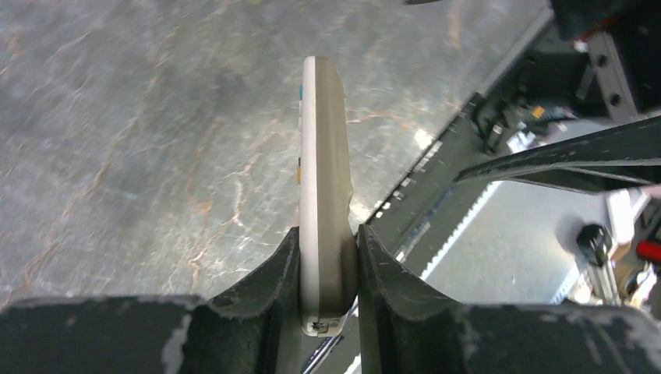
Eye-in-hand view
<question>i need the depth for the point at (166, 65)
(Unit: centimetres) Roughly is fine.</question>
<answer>22</answer>
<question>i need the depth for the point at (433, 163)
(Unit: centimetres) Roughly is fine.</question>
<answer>38</answer>
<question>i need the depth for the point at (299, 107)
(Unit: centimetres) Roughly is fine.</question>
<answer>28</answer>
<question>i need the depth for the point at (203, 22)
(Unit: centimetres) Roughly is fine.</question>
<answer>23</answer>
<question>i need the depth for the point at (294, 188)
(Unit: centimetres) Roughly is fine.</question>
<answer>30</answer>
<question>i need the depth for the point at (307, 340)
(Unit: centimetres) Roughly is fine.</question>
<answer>35</answer>
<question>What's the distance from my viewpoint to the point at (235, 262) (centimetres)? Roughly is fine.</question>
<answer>29</answer>
